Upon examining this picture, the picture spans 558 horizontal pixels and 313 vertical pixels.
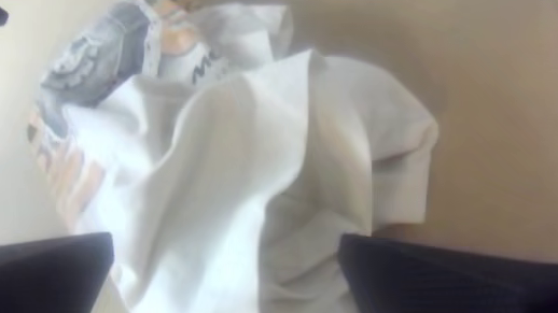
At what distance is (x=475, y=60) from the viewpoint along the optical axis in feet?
0.898

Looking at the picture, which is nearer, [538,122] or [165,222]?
[165,222]

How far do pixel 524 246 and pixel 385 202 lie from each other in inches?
4.99

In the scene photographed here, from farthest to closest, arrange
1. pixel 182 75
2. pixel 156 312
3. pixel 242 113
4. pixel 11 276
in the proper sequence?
pixel 182 75 > pixel 242 113 > pixel 156 312 > pixel 11 276

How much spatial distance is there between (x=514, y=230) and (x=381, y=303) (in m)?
0.220

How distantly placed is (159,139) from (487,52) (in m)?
0.273

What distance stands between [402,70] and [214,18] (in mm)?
151

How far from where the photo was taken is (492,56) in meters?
0.273

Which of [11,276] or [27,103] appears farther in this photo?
[27,103]

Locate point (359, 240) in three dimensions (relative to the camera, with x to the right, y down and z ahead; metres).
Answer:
(0.021, 0.022, 0.094)

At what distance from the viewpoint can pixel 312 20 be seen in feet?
0.987

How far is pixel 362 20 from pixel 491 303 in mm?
283

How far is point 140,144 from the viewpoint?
160 millimetres

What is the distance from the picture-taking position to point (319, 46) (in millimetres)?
293

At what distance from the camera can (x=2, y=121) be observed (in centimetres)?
32.0

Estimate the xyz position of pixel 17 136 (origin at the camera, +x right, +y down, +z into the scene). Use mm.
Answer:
(-265, -20, 310)

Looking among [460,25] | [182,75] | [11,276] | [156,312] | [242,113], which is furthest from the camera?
[460,25]

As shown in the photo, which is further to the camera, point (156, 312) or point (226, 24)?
point (226, 24)

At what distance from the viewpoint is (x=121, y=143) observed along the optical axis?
0.164 m

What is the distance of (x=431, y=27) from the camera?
0.286 m

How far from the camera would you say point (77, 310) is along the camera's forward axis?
0.076 meters

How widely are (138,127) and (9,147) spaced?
0.258 m

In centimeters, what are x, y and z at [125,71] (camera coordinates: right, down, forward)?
(-10.8, -6.1, 24.2)
